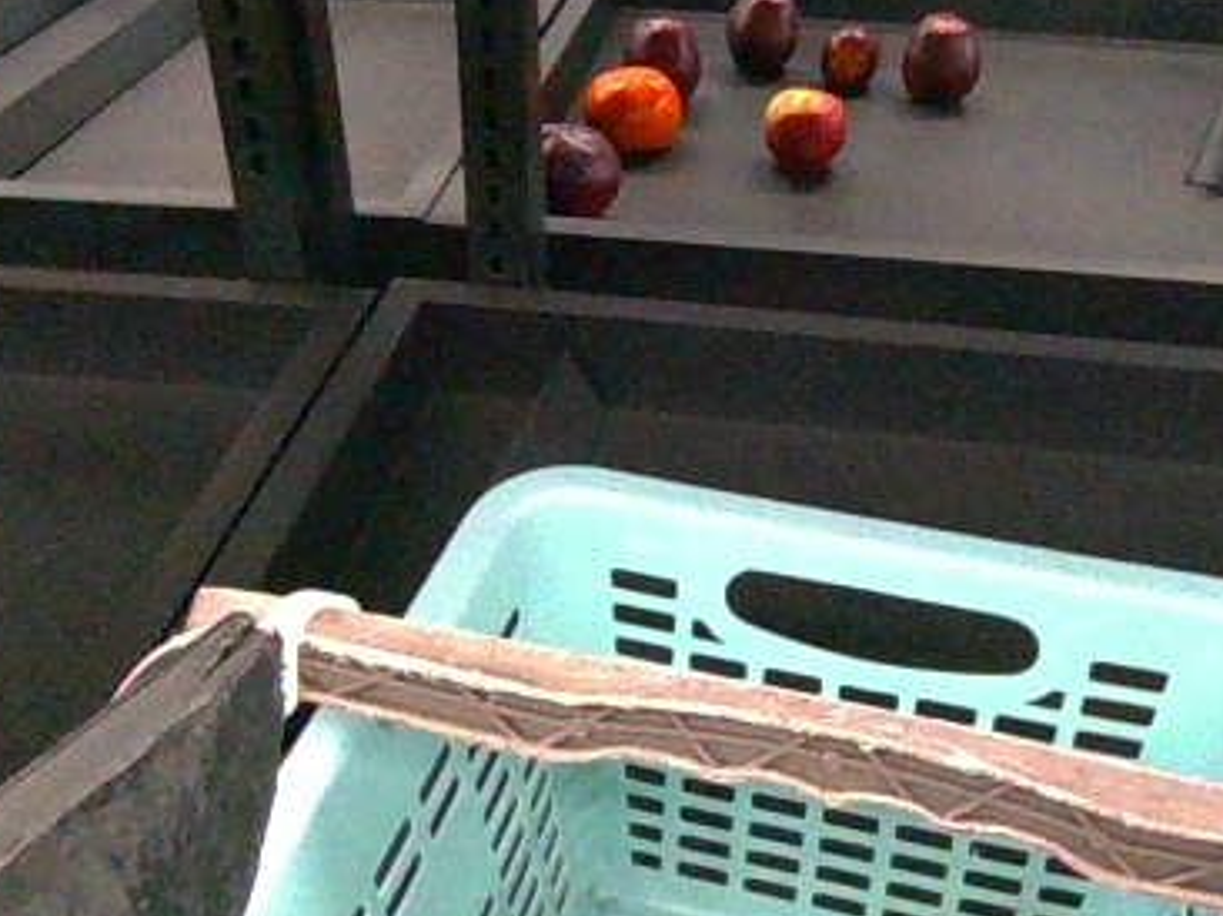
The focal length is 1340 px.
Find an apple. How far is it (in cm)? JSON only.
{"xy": [806, 132], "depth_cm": 117.4}
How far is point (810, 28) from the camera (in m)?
1.56
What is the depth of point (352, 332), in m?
0.82
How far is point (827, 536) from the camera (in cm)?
44.6
